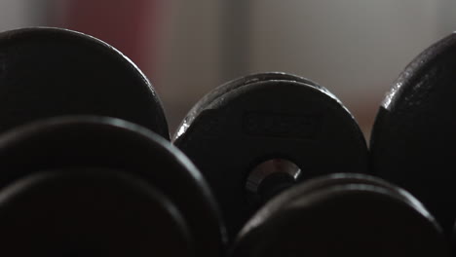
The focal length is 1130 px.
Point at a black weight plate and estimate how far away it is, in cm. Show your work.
Pixel: (325, 185)
Edges: (244, 226), (413, 197)
Size in the image = sqrt((413 - 244)^2 + (226 - 197)^2) = 171 px
True size: about 10.6 cm
Distance = focal length * true size / size in the image = 1130 * 10.6 / 171 = 70.0 cm
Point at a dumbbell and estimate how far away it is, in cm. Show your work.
Pixel: (268, 139)
Edges: (186, 153), (356, 124)
Size in the image = sqrt((356 - 186)^2 + (153 - 124)^2) = 172 px
True size: about 13.5 cm
Distance = focal length * true size / size in the image = 1130 * 13.5 / 172 = 88.7 cm
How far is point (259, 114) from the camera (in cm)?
89.5
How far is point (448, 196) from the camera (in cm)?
88.9
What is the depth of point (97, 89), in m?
0.87
